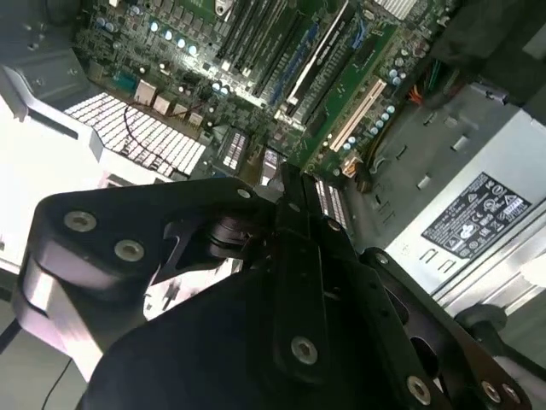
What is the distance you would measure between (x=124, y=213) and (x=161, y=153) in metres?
0.226

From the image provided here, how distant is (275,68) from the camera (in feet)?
1.120

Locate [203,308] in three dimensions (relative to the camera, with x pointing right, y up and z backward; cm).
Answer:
(-1.5, -2.3, -7.2)

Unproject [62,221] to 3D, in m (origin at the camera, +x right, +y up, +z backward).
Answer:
(-0.045, -0.004, -0.072)

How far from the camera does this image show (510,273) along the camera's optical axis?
48.7 cm

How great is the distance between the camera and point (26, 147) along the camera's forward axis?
16.70 inches

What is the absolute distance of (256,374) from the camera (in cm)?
6.3

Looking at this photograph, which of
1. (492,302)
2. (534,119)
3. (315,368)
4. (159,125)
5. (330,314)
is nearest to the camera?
(315,368)

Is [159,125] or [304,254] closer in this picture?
[304,254]

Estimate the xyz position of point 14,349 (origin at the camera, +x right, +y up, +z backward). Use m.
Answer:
(-1.264, -0.725, -1.646)

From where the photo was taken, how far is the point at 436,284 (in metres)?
0.286

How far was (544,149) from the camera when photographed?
22.4 centimetres

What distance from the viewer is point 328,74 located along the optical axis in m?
0.343

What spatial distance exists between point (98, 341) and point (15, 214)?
53.3 centimetres

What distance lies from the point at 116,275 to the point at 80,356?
0.019 meters

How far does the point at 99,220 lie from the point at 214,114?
0.311 metres

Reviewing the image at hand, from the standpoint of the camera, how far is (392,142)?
13.71 inches

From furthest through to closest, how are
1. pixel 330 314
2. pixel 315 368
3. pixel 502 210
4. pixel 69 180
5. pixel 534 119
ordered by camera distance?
1. pixel 69 180
2. pixel 502 210
3. pixel 534 119
4. pixel 330 314
5. pixel 315 368

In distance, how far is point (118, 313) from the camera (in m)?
0.071

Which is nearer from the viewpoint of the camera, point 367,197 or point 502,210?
point 502,210

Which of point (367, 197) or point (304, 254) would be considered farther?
point (367, 197)

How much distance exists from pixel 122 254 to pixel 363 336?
0.191ft

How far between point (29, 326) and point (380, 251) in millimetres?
111
